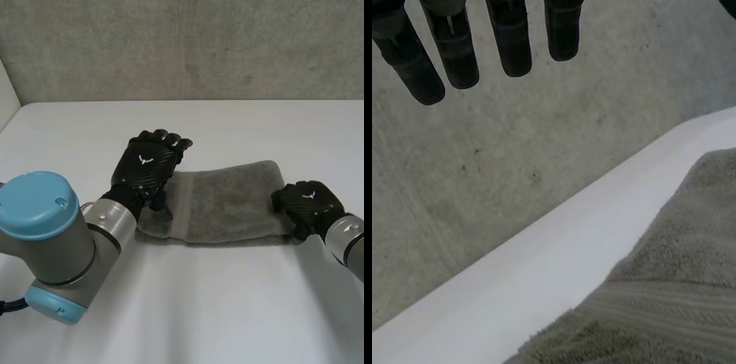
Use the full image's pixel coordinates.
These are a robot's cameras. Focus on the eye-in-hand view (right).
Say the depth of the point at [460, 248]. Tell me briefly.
The scene depth at the point at [460, 248] is 637 mm.
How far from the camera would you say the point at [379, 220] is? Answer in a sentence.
From the viewpoint of this photo, the point at [379, 220] is 583 mm away.
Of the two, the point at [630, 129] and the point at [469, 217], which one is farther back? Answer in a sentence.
As for the point at [630, 129] and the point at [469, 217], the farther away is the point at [630, 129].
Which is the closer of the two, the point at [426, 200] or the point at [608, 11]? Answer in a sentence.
In the depth comparison of the point at [426, 200] and the point at [608, 11], the closer one is the point at [426, 200].
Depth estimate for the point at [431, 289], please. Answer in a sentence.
From the lens, the point at [431, 289] is about 606 mm away.
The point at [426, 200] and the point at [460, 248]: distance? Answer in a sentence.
The point at [426, 200] and the point at [460, 248] sit about 100 mm from each other.
